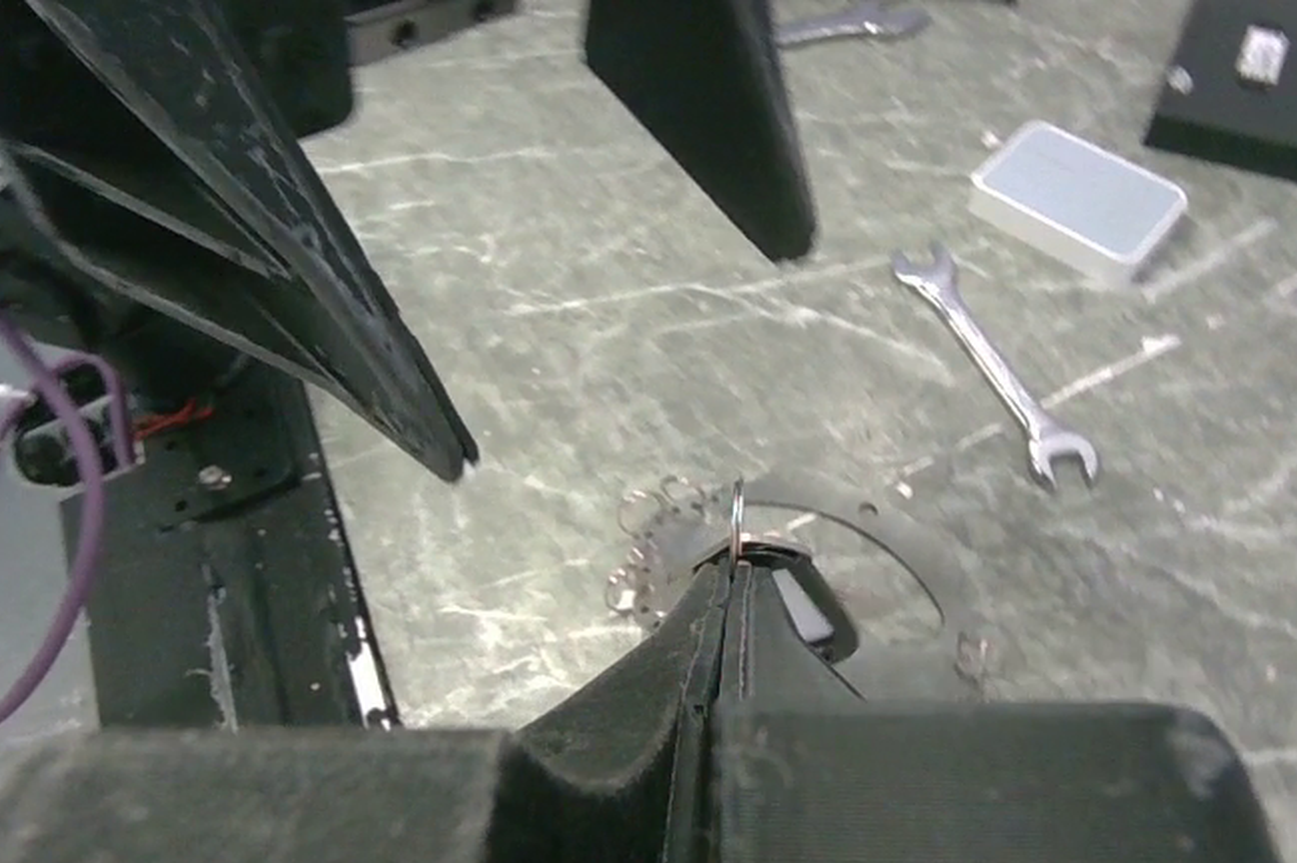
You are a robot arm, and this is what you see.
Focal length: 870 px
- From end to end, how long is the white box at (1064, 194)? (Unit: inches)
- 4.2 inches.
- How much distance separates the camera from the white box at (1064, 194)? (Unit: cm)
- 48.9 centimetres.
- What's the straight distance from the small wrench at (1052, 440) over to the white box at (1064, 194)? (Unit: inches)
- 6.1 inches.
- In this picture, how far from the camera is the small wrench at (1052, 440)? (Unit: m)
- 0.429 metres.
